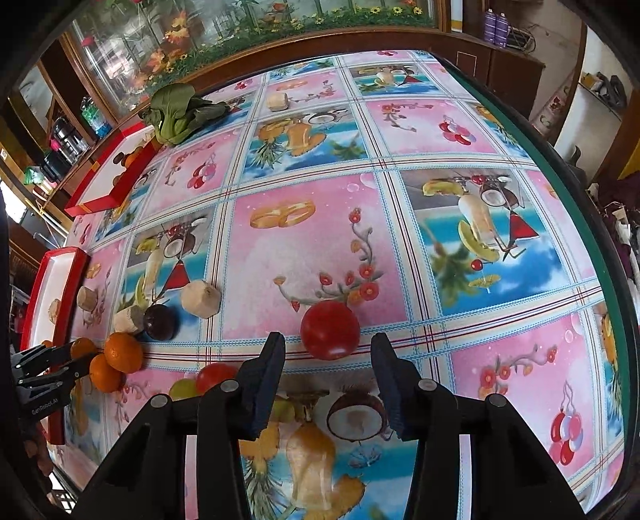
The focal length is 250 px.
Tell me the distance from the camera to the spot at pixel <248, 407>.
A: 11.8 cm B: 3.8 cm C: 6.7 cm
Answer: C
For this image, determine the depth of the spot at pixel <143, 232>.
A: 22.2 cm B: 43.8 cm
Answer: A
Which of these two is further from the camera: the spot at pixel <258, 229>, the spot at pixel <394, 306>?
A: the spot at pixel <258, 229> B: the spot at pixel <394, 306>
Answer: A
